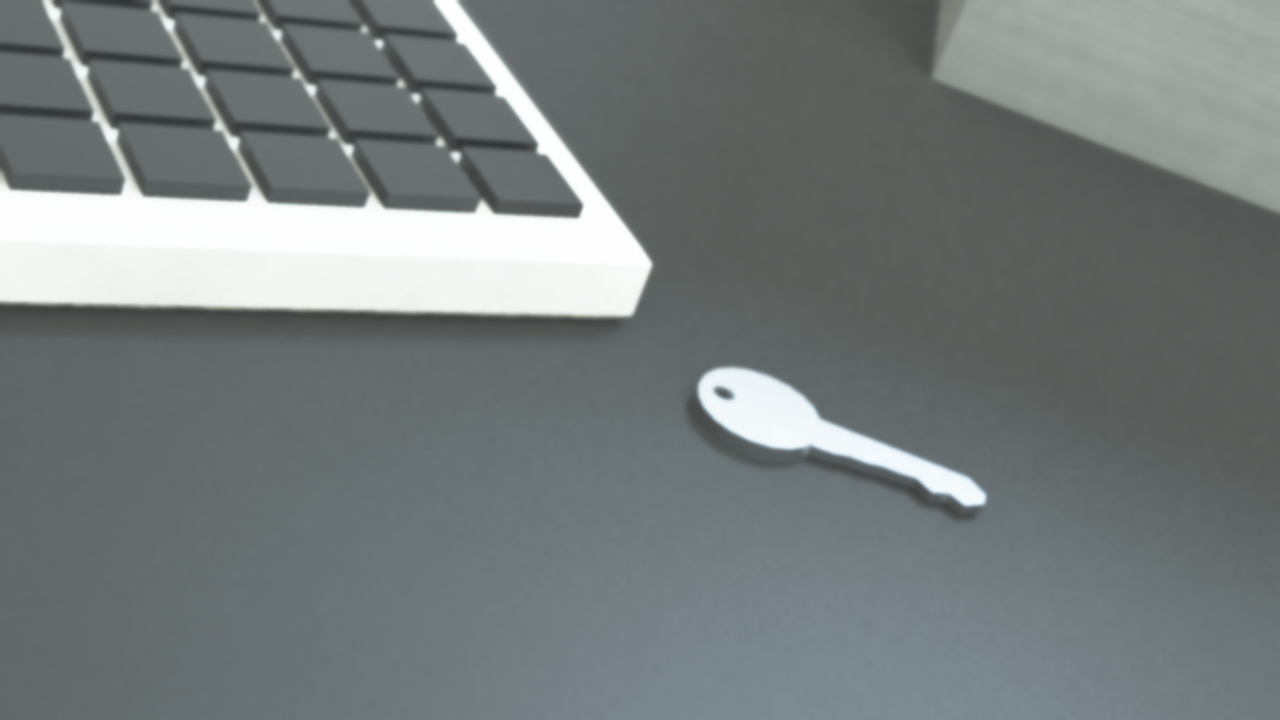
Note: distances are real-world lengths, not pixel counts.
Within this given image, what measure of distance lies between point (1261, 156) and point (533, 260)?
22.5cm

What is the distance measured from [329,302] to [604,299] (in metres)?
0.048

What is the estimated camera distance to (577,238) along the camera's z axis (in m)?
0.329

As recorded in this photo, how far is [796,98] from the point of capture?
44.4cm

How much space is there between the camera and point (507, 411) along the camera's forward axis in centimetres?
30.7

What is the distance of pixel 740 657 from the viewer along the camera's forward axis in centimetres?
27.7

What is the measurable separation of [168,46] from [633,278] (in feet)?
0.275

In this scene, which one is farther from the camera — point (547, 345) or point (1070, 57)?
point (1070, 57)

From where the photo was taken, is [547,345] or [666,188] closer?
[547,345]

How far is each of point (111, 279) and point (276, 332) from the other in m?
0.026

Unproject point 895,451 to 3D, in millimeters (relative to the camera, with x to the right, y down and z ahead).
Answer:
(41, 15, 330)

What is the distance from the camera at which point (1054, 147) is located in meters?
0.470

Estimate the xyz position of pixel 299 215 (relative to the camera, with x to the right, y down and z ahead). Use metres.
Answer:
(-0.051, -0.022, 0.307)

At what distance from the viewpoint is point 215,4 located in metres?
0.349

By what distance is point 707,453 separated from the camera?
1.036 ft

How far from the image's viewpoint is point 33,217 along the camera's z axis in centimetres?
28.3

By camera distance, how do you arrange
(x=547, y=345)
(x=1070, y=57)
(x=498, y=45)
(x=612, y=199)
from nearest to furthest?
(x=547, y=345) → (x=612, y=199) → (x=498, y=45) → (x=1070, y=57)

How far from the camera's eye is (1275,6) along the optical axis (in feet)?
1.509

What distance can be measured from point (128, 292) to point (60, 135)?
26 mm

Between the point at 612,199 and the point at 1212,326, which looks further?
the point at 1212,326

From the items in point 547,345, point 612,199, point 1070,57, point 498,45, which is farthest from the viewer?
point 1070,57

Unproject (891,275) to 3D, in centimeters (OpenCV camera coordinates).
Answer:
(4.7, -1.6, 38.8)

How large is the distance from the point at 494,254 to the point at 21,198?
72 millimetres
